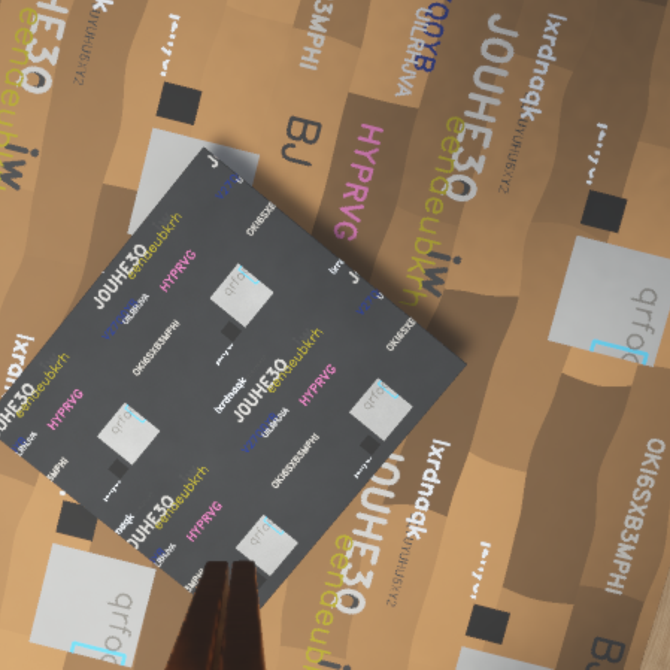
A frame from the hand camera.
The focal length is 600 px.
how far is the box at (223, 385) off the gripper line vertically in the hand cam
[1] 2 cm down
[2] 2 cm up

2

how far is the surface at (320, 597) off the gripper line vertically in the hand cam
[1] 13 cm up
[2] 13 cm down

2

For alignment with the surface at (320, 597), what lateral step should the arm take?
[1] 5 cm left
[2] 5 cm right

2

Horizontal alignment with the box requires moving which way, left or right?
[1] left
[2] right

1

